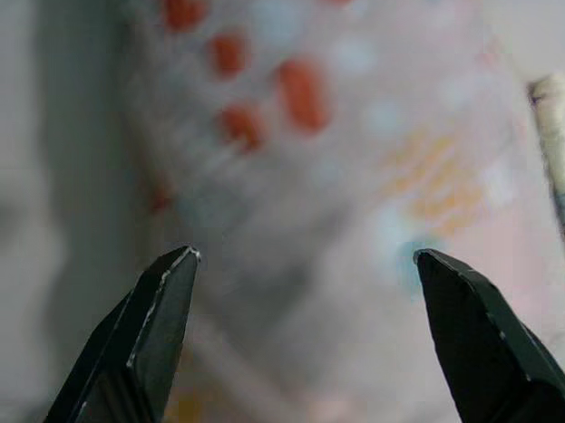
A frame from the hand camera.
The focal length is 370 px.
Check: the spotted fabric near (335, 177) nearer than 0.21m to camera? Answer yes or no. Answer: yes
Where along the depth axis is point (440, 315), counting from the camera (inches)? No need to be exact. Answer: 4in
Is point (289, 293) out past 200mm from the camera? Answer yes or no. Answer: no
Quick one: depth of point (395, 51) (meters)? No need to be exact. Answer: 0.19m
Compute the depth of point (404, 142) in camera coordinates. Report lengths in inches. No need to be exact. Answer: 7in
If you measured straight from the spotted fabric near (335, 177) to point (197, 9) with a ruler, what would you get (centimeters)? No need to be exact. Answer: 10cm
